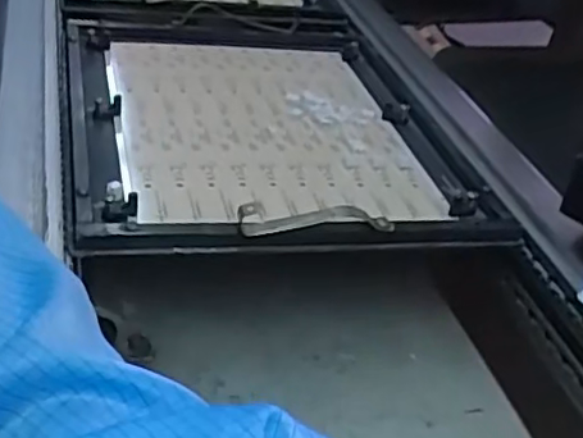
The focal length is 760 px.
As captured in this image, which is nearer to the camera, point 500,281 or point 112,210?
point 112,210

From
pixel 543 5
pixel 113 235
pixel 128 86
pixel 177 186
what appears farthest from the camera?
pixel 543 5

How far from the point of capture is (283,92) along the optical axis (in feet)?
1.964

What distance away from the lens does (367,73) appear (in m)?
0.679

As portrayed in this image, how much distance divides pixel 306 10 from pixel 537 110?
0.801 ft

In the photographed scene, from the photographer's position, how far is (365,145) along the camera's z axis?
55.4 centimetres

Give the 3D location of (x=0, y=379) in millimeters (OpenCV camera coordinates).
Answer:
(-84, 47, 214)

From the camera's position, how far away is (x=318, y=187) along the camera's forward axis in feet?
1.658

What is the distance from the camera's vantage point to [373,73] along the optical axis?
67.9cm

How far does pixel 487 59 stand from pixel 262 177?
327 millimetres

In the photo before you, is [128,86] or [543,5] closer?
[128,86]

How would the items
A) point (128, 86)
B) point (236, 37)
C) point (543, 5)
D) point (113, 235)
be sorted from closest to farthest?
point (113, 235) < point (128, 86) < point (236, 37) < point (543, 5)

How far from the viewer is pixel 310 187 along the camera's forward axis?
19.84 inches

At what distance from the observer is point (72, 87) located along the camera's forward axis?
1.780ft

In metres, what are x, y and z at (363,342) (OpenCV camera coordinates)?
(0.050, 0.087, 0.531)

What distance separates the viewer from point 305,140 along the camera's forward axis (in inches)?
21.56

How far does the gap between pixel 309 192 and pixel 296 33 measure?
0.919 ft

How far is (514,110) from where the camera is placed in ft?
2.447

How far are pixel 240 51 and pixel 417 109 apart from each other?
169 mm

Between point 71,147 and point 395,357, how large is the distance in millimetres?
261

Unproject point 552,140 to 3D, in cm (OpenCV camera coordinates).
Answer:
(25.5, -7.7, 76.1)

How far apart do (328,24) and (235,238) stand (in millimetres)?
380

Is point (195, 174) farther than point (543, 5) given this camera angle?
No
